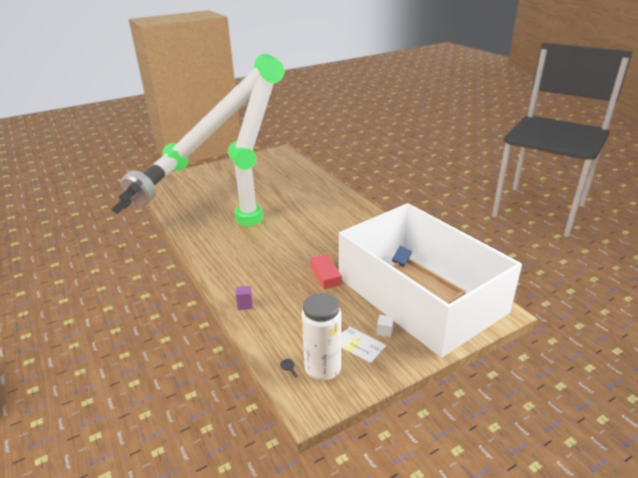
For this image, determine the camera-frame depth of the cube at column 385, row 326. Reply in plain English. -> The cube at column 385, row 326 sits about 942 millimetres away.
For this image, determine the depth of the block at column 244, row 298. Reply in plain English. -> The block at column 244, row 298 sits about 1013 millimetres away.
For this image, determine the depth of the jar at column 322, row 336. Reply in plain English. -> The jar at column 322, row 336 sits about 805 millimetres away.
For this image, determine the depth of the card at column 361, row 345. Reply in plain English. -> The card at column 361, row 345 sits about 936 millimetres away.
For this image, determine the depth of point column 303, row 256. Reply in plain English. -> Point column 303, row 256 sits about 1186 millimetres away.
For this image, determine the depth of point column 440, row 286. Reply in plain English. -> Point column 440, row 286 sits about 1063 millimetres away.
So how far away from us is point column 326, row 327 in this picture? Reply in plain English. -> Looks like 795 millimetres.
